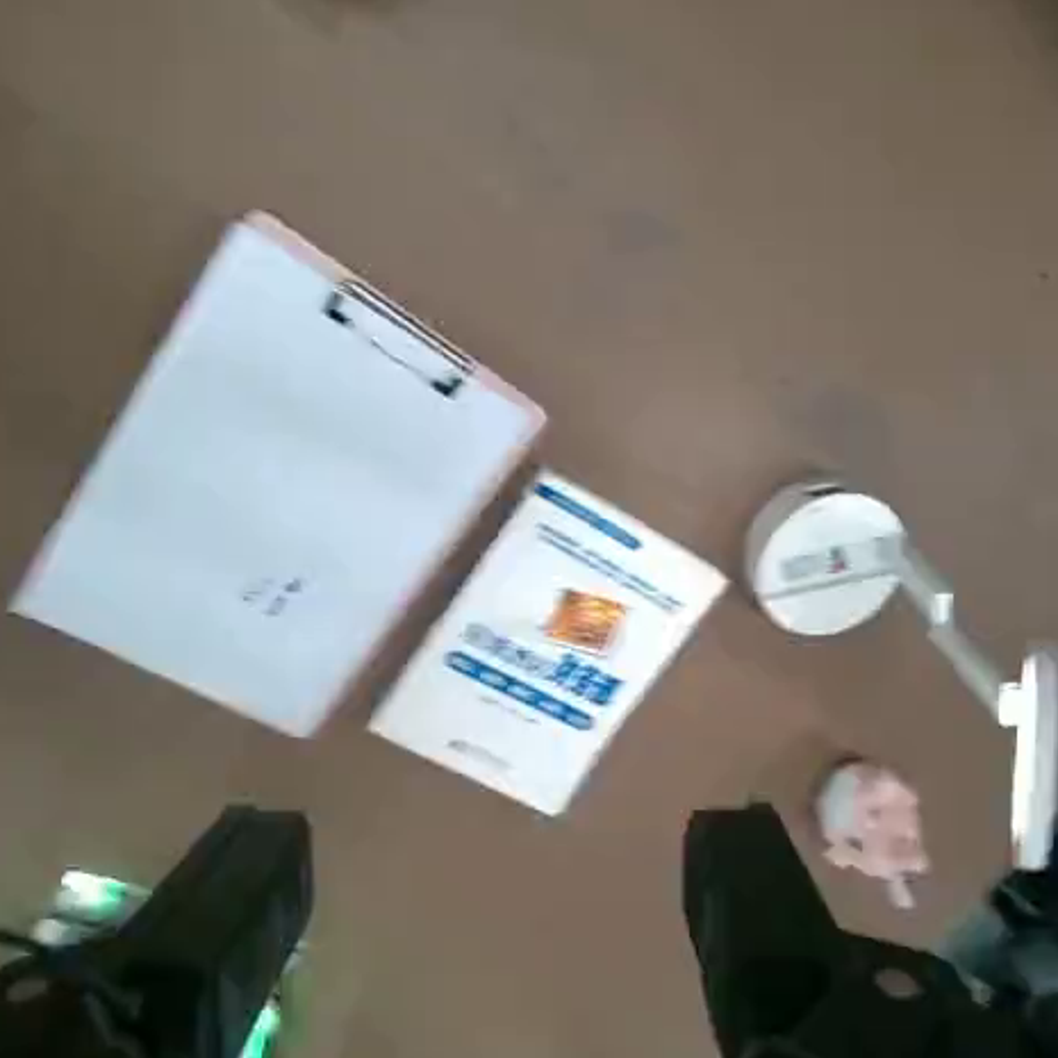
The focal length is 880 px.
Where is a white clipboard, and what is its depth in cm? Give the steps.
Location: (308, 447)
Edge pixels: (127, 405), (425, 581)
Span in the image = √((425 − 127)² + (581 − 405)²) = 346 px
Actual span ≈ 22.1 cm
Distance = focal length × actual span / span in the image = 880 × 22.1 / 346 = 56.2 cm
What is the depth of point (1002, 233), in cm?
61.0
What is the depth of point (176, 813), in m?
0.670
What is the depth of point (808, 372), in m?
0.624
